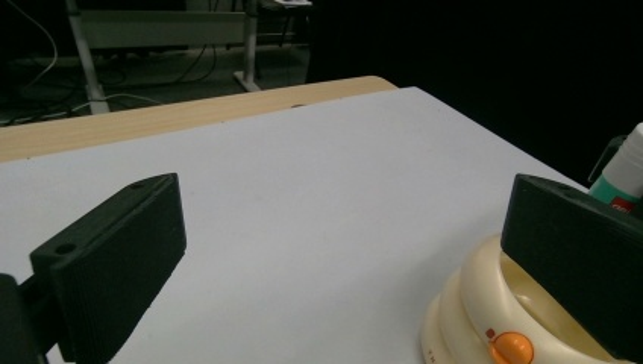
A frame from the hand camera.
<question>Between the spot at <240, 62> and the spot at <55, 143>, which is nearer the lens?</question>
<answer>the spot at <55, 143></answer>
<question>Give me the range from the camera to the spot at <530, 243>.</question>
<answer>8.4 centimeters</answer>
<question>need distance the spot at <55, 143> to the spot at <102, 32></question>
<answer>131.1 centimeters</answer>
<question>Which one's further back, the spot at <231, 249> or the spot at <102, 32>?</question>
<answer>the spot at <102, 32></answer>
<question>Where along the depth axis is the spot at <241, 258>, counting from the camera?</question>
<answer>27.9 centimeters</answer>
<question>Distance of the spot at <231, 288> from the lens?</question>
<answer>25.6 centimeters</answer>
